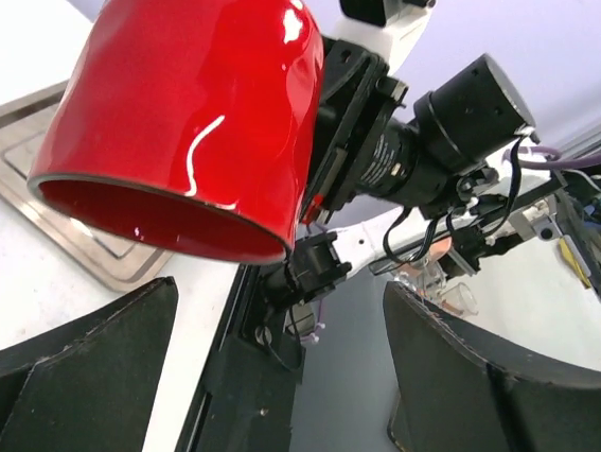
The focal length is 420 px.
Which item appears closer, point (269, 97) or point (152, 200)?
point (269, 97)

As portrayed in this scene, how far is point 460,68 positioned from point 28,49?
0.643 meters

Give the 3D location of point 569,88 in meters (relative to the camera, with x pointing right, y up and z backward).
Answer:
(0.441, 0.224, -0.693)

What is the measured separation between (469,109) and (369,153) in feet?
0.233

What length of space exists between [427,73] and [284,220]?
2.206 ft

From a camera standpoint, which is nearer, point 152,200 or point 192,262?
point 152,200

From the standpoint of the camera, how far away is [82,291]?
441 mm

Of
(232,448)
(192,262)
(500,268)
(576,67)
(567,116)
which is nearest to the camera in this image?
(232,448)

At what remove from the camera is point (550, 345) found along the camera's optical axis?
83.83 inches

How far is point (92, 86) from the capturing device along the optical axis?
11.3cm

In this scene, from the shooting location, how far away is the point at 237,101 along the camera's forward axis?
0.390ft

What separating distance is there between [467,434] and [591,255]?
74.6 centimetres

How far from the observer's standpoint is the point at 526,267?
249.2 centimetres

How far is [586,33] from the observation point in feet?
2.091

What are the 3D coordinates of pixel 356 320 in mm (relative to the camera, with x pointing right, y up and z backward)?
(107, -182, -795)

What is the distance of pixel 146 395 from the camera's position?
0.387 ft

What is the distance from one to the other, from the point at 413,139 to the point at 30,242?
39.5cm

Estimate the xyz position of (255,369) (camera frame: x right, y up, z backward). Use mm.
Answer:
(-61, -196, -559)

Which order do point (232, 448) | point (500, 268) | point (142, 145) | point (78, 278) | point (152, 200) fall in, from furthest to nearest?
1. point (500, 268)
2. point (232, 448)
3. point (78, 278)
4. point (152, 200)
5. point (142, 145)

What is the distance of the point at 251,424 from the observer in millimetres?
510

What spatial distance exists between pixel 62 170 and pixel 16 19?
614 mm

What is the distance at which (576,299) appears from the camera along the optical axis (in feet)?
7.161

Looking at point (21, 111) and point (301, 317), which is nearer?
point (21, 111)
